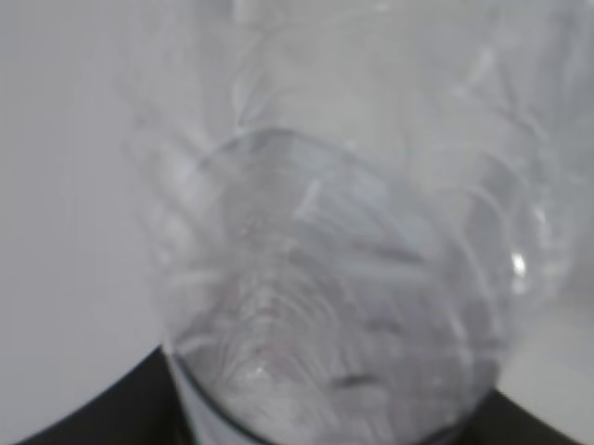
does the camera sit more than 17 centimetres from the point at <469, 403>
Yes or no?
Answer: No
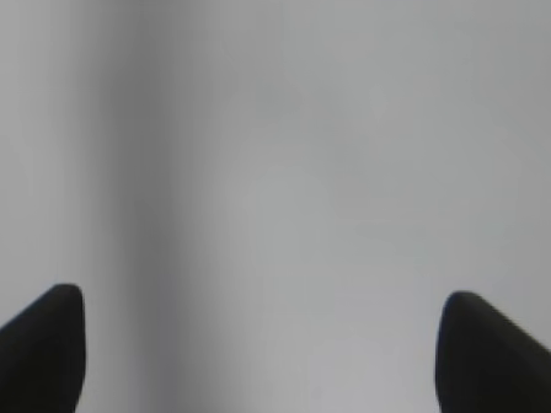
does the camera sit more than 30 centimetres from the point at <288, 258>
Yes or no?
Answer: Yes
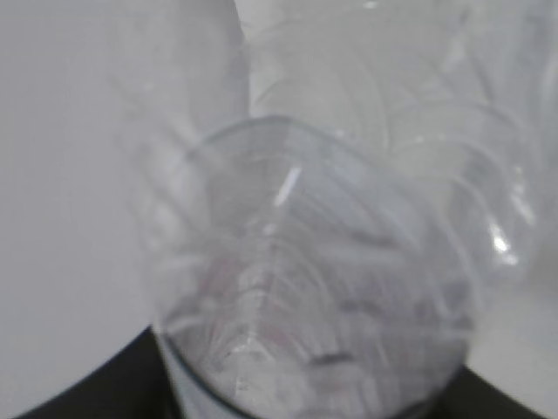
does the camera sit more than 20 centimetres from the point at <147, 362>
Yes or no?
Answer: No
